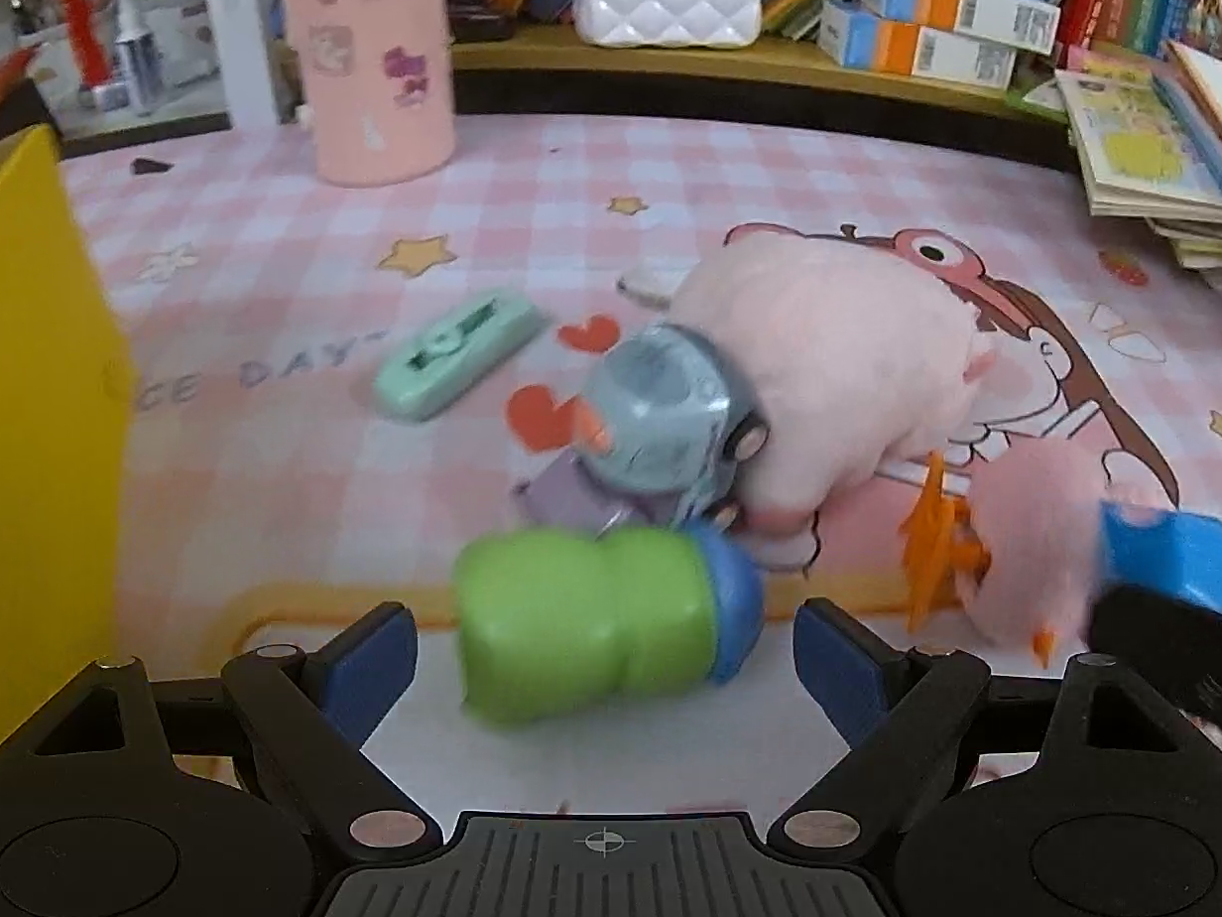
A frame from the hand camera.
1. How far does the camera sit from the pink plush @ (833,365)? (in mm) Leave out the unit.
197
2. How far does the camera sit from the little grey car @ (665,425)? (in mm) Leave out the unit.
183
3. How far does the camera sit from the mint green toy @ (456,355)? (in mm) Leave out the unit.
264
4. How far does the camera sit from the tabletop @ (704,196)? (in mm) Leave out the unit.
389
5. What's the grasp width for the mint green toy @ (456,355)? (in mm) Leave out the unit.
29
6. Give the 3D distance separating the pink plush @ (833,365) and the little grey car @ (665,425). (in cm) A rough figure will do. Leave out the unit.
5
